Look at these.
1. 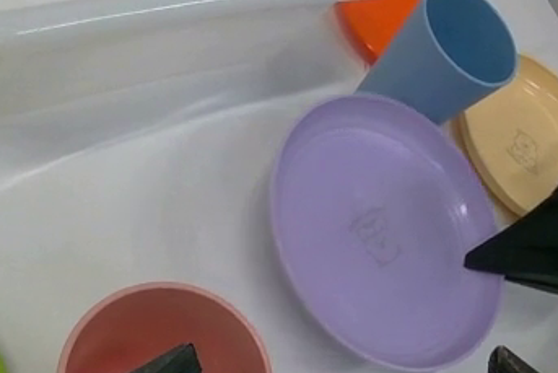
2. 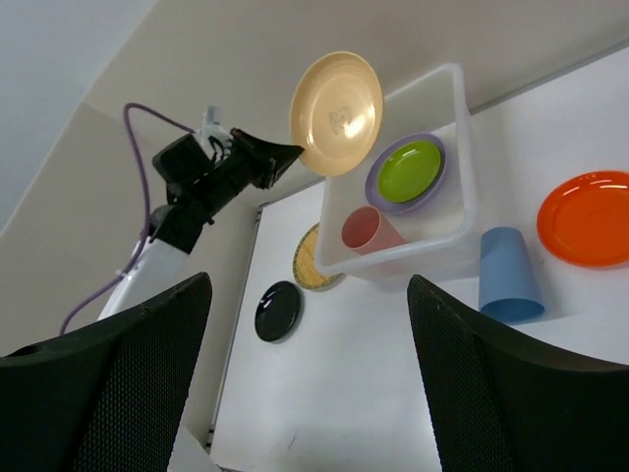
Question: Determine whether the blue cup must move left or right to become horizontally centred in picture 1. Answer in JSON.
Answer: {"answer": "left"}

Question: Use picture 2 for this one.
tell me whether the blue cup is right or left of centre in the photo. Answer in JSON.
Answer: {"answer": "right"}

